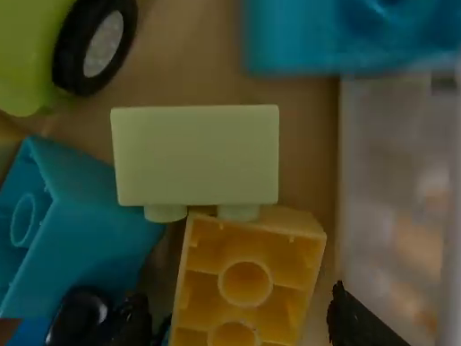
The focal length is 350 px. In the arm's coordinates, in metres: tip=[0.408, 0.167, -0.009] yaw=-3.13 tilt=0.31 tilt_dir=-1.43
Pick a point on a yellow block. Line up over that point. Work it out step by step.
Yellow block: pixel (239, 303)
Spot straight below the gripper: (235, 312)
Gap right in the image ≈ 0.002 m
Gap up in the image ≈ 0.008 m
Image right, in the arm's axes = (cos(yaw), sin(yaw)) = (cos(-3.13), sin(-3.13)) = (-1.000, -0.012)
Image up, in the arm's axes = (-sin(yaw), cos(yaw)) = (0.012, -1.000)
Move = gap right × image right + gap up × image up = 0.002 × (-1.000, -0.012) + 0.008 × (0.012, -1.000) = (-0.002, -0.008) m
Target = tip + move = (0.408, 0.167) + (-0.002, -0.008) = (0.406, 0.159) m
Distance to move = √((-0.002)² + (-0.008)²) = 0.008 m
Lined up before the move (within 0.02 m)? 0.008 < 0.02, so yes
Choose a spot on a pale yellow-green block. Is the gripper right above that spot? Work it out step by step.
Pale yellow-green block: pixel (195, 156)
Spot straight below the gripper: (235, 312)
Gap right in the image ≈ -0.006 m
Gap up in the image ≈ 0.043 m
Image right, in the arm's axes = (cos(yaw), sin(yaw)) = (cos(-3.13), sin(-3.13)) = (-1.000, -0.012)
Image up, in the arm's axes = (-sin(yaw), cos(yaw)) = (0.012, -1.000)
Move = gap right × image right + gap up × image up = -0.006 × (-1.000, -0.012) + 0.043 × (0.012, -1.000) = (0.007, -0.043) m
Target = tip + move = (0.408, 0.167) + (0.007, -0.043) = (0.415, 0.124) m
Distance to move = √(0.007² + (-0.043)²) = 0.044 m
Lined up (within 0.02 m)? 0.044 ≥ 0.02, so no
